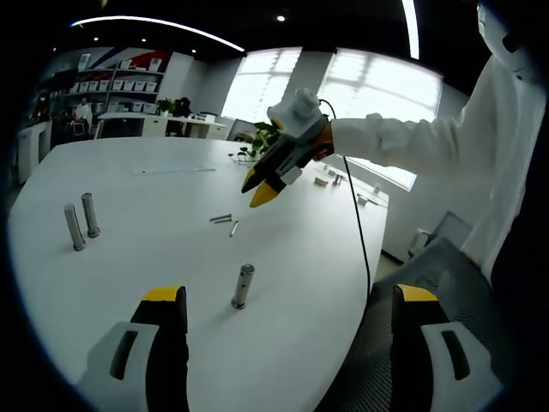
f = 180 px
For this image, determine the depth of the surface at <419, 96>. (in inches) 63.1
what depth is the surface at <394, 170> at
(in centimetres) 207.5
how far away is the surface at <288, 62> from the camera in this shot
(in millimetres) 2599
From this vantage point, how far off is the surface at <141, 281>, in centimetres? 15.1
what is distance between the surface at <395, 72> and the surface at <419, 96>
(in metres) 0.488
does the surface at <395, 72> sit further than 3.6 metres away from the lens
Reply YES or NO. NO
